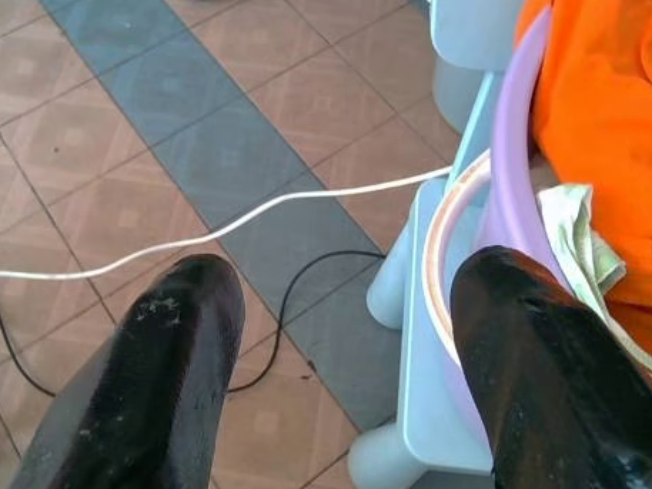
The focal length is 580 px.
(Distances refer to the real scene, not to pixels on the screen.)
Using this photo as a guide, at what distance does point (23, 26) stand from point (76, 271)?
0.522 metres

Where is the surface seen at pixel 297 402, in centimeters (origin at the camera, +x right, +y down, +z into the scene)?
(-4.4, 23.3, 84.3)

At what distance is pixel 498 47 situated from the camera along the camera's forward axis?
0.429 m

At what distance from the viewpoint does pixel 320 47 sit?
3.547ft

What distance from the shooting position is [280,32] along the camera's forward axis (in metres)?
1.091

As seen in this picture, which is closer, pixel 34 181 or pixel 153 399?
pixel 153 399

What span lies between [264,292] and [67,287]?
31.4 centimetres

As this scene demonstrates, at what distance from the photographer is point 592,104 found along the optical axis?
259 millimetres

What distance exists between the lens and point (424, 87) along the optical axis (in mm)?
1057

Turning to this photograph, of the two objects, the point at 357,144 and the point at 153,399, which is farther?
the point at 357,144

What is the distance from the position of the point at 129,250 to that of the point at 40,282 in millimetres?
146

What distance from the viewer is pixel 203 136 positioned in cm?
100.1

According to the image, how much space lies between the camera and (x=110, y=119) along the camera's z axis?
1.008m

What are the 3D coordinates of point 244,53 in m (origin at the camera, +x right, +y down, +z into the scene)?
(-0.155, -0.358, 1.069)

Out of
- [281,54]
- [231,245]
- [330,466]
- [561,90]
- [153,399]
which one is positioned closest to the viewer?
[153,399]

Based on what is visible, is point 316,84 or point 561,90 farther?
point 316,84

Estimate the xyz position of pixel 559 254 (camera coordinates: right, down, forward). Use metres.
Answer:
(0.093, 0.004, 0.232)

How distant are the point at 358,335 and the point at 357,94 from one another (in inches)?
17.47

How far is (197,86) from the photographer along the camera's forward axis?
1039mm

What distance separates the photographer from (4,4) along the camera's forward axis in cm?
109.2

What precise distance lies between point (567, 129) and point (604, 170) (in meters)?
0.026

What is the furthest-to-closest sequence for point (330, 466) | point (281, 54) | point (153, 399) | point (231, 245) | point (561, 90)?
point (281, 54) > point (231, 245) > point (330, 466) > point (561, 90) > point (153, 399)

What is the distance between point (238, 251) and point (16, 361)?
1.228 ft
